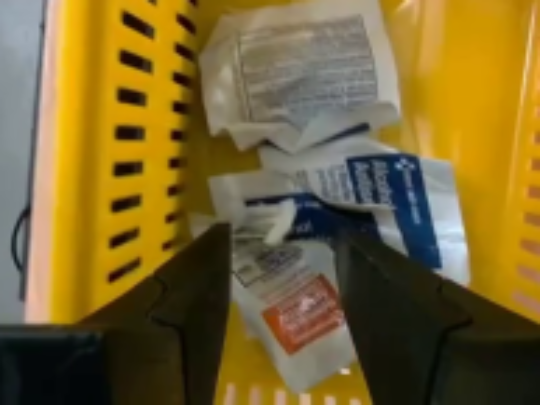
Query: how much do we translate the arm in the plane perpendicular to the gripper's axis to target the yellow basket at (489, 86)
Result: right by 0.054 metres / up by 0.041 metres
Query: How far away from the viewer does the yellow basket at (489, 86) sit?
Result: 0.110 metres
